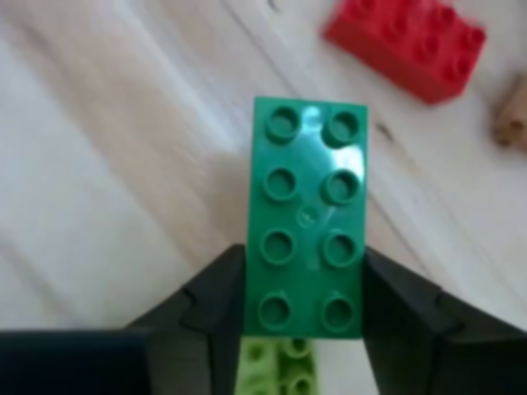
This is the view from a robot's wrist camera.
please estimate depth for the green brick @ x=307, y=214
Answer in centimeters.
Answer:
9.5 cm
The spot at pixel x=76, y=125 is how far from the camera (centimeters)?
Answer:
13.4 cm
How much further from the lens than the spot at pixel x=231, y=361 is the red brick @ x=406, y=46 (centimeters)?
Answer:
6.2 cm
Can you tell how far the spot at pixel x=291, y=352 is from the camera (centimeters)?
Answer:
12.7 cm
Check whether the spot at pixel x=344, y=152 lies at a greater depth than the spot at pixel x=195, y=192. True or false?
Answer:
false
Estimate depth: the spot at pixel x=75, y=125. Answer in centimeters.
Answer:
13.4 cm
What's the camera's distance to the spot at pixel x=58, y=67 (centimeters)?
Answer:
13.3 cm
